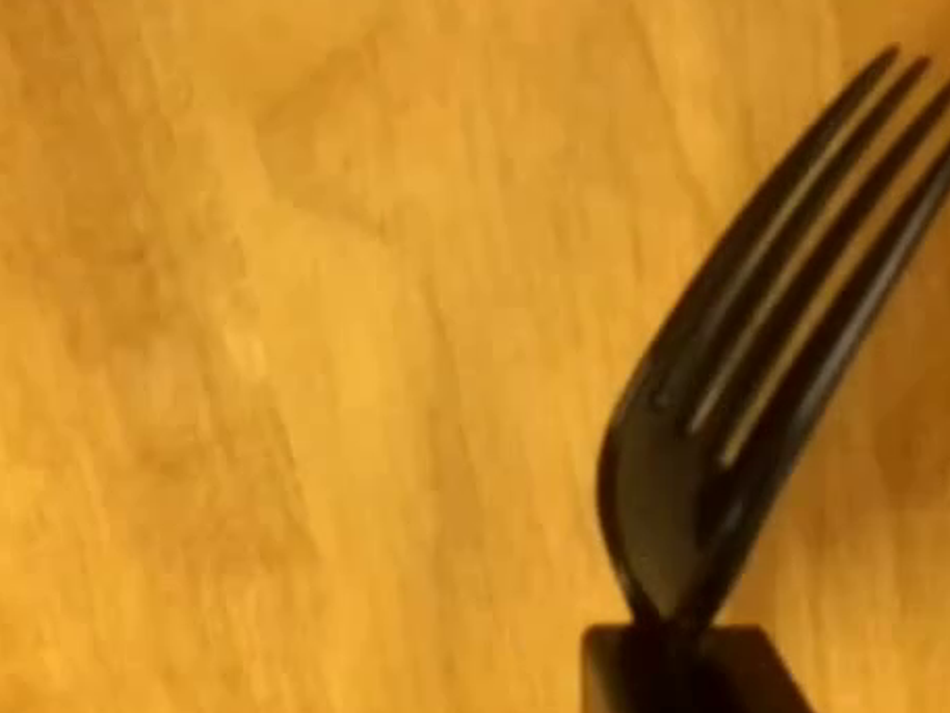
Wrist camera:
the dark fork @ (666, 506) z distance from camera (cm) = 16.3
